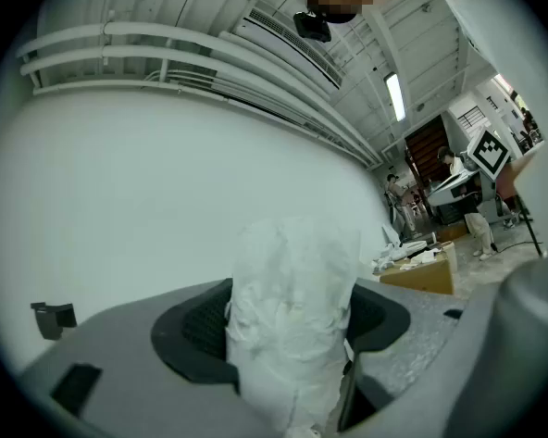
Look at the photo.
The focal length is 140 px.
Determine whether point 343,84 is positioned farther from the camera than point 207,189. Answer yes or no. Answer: yes
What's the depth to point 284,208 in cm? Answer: approx. 99.2 cm
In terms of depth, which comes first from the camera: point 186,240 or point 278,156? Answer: point 186,240
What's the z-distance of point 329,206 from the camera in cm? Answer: approx. 134.5 cm
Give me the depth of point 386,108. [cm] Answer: approx. 163.4 cm
